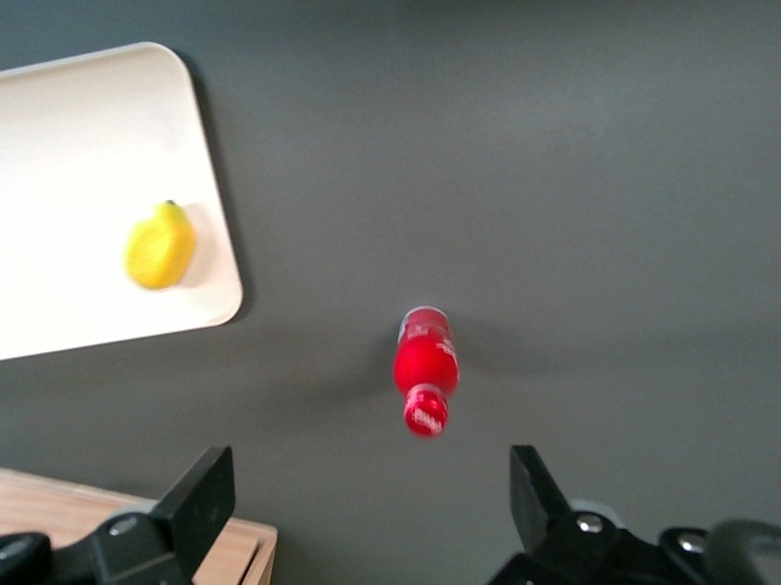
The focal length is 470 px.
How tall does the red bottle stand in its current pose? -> 7.8 in
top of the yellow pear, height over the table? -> 1.7 in
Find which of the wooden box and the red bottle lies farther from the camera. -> The wooden box
